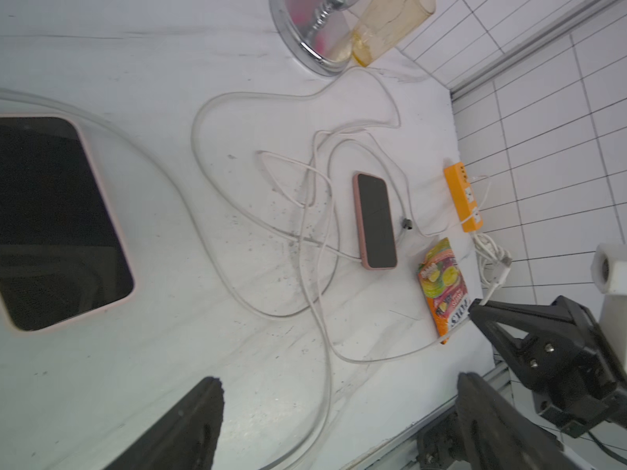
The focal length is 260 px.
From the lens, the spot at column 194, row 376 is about 25.1 cm away.
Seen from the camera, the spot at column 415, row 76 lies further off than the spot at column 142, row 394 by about 39.1 cm.
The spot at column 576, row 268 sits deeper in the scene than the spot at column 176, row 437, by 45.5 cm.
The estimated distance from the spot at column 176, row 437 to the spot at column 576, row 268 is 74.7 cm.
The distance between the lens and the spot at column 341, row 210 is 39.9 cm.
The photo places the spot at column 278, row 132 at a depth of 35.5 cm.
